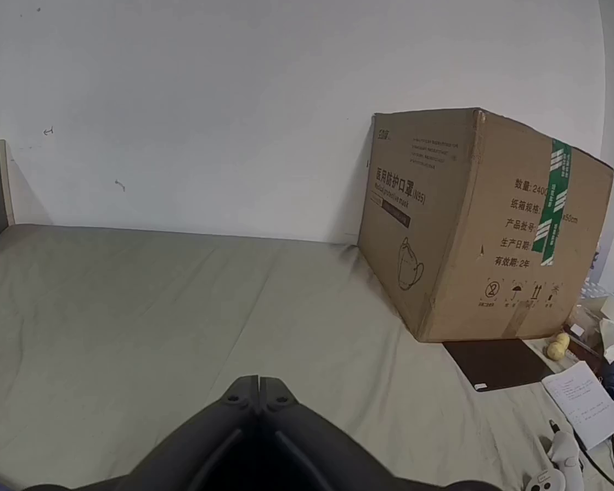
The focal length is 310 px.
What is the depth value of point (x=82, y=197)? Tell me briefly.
The range from the camera to point (x=82, y=197) is 1002 mm.
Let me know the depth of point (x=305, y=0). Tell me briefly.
The camera's distance to point (x=305, y=0) comes out to 874 mm.
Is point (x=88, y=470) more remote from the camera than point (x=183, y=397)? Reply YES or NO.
NO
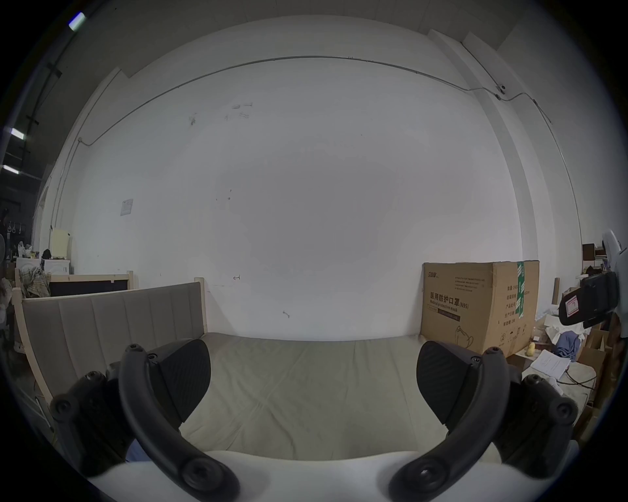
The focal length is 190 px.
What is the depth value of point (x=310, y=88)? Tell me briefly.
The range from the camera to point (x=310, y=88) is 1238 mm.
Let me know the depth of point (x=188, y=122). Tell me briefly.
The camera's distance to point (x=188, y=122) comes out to 1238 mm.
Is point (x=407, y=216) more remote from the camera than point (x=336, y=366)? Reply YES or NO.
YES
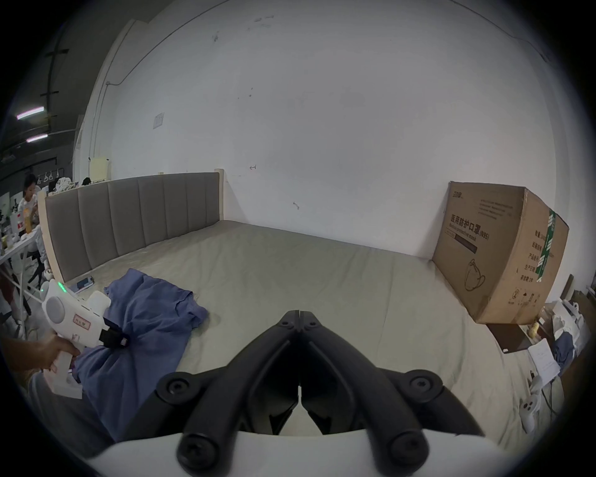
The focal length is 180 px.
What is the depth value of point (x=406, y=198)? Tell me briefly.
The range from the camera to point (x=406, y=198) is 875 mm.
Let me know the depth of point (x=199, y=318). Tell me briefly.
The camera's distance to point (x=199, y=318) comes out to 369 mm.
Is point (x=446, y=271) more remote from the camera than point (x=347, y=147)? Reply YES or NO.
NO
